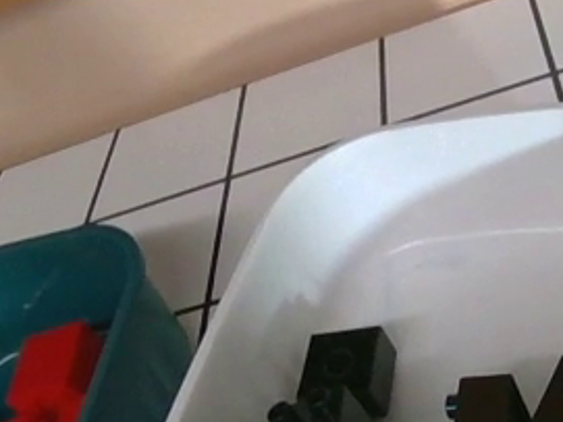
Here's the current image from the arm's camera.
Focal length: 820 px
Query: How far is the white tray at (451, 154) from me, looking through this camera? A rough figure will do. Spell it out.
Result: three hundred forty-four millimetres
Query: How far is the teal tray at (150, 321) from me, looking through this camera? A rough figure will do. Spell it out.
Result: three hundred fifty-eight millimetres
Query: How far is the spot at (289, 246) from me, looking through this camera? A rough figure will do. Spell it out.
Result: three hundred fifty-two millimetres
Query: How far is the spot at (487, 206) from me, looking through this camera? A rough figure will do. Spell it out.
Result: three hundred fifty-five millimetres
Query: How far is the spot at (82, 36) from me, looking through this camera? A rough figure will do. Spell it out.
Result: five hundred seventy-five millimetres
